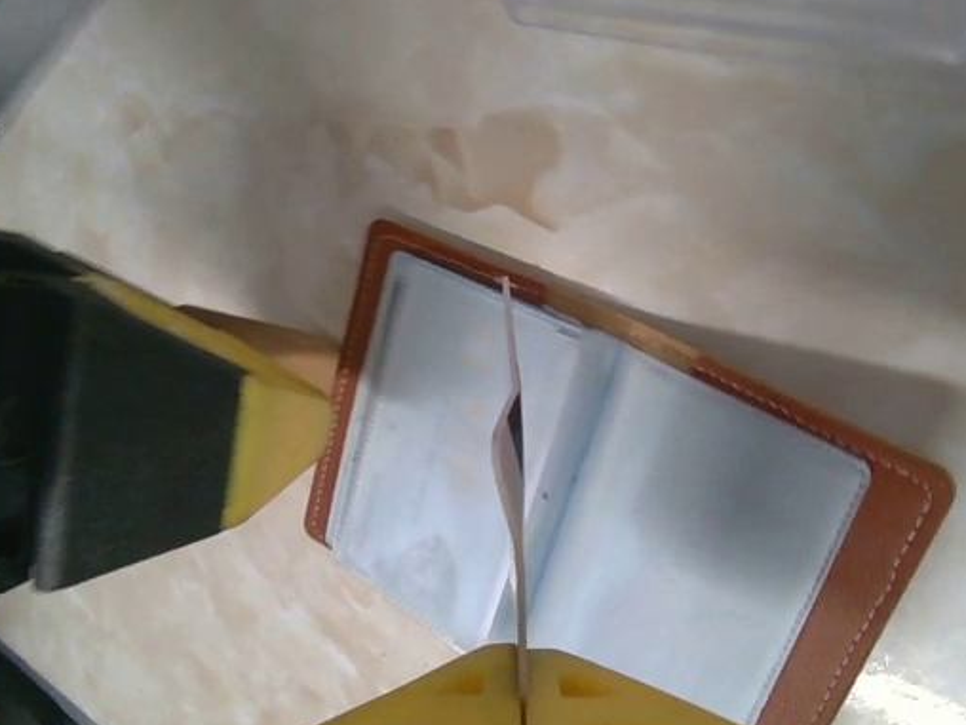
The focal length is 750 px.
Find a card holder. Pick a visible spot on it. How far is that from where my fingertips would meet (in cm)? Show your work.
Where the fingertips would meet: at (528, 686), depth ≈ 9.3 cm
Card holder: at (727, 539), depth ≈ 16.9 cm
Forward = object depth - fingertip depth = 16.9 - 9.3 = 7.6 cm
Right of the fingertips ≈ 4.5 cm
Down from the fingertips ≈ -0.5 cm
Straight-line distance = √(forward² + right² + down²) = √(7.6² + 4.5² + (-0.5)²) = 8.8 cm
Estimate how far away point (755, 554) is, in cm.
16.6
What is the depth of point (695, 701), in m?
0.176
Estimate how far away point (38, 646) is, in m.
0.351
